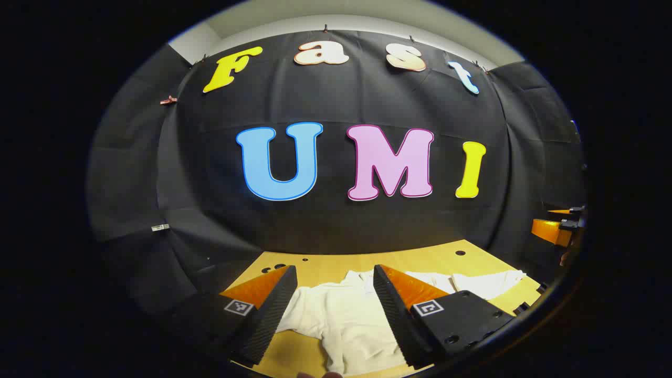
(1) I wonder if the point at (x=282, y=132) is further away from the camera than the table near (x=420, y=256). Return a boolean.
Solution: False
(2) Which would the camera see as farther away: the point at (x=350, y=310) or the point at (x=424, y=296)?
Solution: The point at (x=350, y=310)
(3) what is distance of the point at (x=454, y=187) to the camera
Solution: Roughly 0.611 m
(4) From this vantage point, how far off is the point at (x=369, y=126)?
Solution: Roughly 0.562 m
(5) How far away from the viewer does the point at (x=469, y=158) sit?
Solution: Roughly 0.562 m
